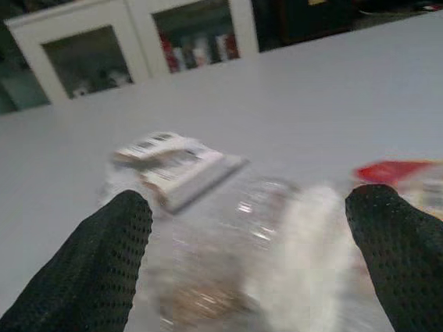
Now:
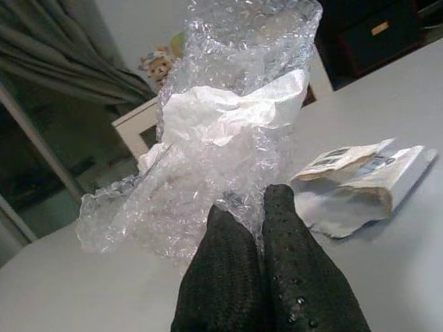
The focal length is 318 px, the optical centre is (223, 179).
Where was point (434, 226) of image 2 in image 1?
[188, 236]
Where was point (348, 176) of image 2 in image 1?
[156, 165]
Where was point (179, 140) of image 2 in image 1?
out of view
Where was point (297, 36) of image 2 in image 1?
out of view
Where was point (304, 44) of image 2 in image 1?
out of view
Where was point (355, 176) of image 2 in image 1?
[159, 167]
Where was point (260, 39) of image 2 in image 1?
out of view
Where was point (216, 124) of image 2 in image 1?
out of view
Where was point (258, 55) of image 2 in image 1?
out of view
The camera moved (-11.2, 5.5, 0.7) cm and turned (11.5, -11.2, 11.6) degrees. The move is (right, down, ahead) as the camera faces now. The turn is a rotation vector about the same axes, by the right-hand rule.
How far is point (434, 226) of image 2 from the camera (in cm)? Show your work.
In image 1: (188, 236)
Lens distortion: small
Without the rotation = (188, 236) rotated by (-11.5, 11.2, -11.6) degrees = (270, 305)
Parallax in x = 270 - 434 = -164 px
Pixels from centre = 270 - 223 = 47 px
Depth = (focal length · move right - pixels from centre · move ahead) / parallax = (318 · (-11.2) - 47 · 0.7) / (-164) = (-3561.6 - 32.9) / (-164) = -3594.5 / (-164) = 21.9 cm
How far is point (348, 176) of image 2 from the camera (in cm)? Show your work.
In image 1: (156, 165)
Lens distortion: small
Without the rotation = (156, 165) rotated by (-11.5, 11.2, -11.6) degrees = (223, 236)
Parallax in x = 223 - 348 = -125 px
Pixels from centre = 223 - 223 = 0 px
Depth = (focal length · move right - pixels from centre · move ahead) / parallax = (318 · (-11.2) - 0 · 0.7) / (-125) = (-3561.6 - 0) / (-125) = -3561.6 / (-125) = 28.5 cm
